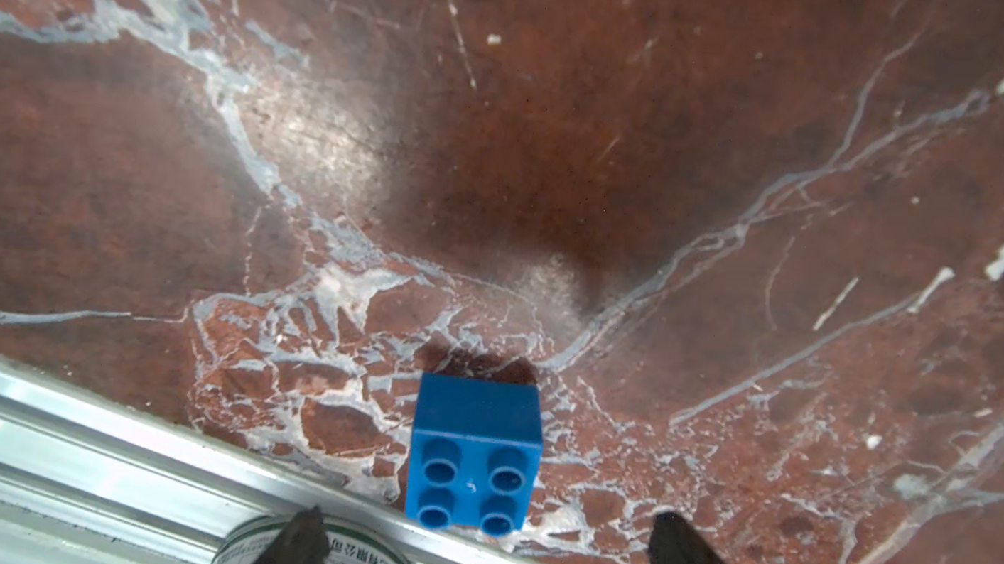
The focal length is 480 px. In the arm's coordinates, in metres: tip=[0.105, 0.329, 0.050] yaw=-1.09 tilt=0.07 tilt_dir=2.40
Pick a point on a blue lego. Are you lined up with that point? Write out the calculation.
Blue lego: at (477, 423)
Where the gripper would land: (483, 431)
Error right in the image: about -0.001 m
Error up in the image: about 0.000 m
Image right, in the arm's axes = (cos(yaw), sin(yaw)) = (cos(-1.09), sin(-1.09)) = (0.462, -0.887)
Image up, in the arm's axes = (-sin(yaw), cos(yaw)) = (0.887, 0.462)
Move = error right * image right + error up * image up = -0.001 * (0.462, -0.887) + 0.000 * (0.887, 0.462) = (0.000, 0.001) m
New position = tip + move = (0.105, 0.329) + (0.000, 0.001) = (0.105, 0.330) m
Length of the move = sqrt(0.000^2 + 0.001^2) = 0.001 m
Lined up (within 0.02 m)? 0.001 < 0.02, so yes
